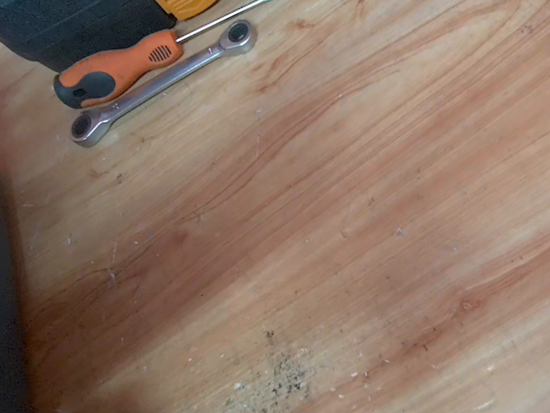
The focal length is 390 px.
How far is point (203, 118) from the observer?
259 millimetres

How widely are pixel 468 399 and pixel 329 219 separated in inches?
4.02

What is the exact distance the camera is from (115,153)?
0.28 meters

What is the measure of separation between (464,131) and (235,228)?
13.2cm

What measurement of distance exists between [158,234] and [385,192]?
0.445 ft

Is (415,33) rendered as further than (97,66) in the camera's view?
No

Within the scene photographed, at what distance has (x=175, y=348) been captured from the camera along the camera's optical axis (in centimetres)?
21.7

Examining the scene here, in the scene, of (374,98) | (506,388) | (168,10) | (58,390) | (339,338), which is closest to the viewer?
(506,388)

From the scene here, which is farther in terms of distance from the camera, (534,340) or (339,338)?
(339,338)

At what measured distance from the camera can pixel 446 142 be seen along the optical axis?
0.19 meters

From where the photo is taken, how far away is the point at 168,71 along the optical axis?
10.83 inches

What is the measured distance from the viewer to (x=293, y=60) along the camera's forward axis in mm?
244

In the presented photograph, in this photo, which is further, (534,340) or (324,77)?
(324,77)

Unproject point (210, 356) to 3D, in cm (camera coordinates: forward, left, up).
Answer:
(20.7, 3.2, -7.3)

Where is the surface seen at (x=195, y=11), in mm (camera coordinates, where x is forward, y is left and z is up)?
(278, 49, 119)

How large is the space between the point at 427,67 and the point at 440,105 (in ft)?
0.08

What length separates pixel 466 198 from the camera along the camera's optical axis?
175 millimetres

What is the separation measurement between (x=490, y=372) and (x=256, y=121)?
0.18 metres

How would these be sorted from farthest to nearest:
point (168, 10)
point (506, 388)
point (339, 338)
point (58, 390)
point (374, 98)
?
1. point (168, 10)
2. point (58, 390)
3. point (374, 98)
4. point (339, 338)
5. point (506, 388)

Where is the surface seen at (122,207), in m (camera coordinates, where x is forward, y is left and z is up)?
(0.263, 0.092, -0.001)

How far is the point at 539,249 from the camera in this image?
154mm

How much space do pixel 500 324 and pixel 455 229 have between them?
0.147ft

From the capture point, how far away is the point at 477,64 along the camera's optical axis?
0.19 m
